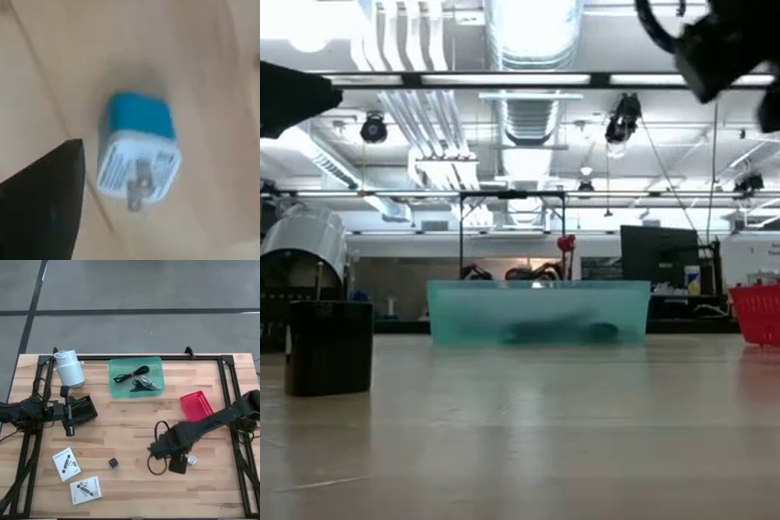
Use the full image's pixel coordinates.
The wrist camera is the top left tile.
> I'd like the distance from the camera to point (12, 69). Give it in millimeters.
Depth: 198 millimeters.
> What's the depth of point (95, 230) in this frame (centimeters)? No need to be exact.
27 centimeters, roughly.
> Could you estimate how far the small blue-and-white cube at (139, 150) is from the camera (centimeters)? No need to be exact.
About 19 centimeters.
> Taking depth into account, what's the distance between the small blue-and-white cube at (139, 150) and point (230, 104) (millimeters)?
Around 61 millimeters.
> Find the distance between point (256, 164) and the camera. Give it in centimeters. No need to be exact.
Depth: 24 centimeters.
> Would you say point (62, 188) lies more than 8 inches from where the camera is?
Nope
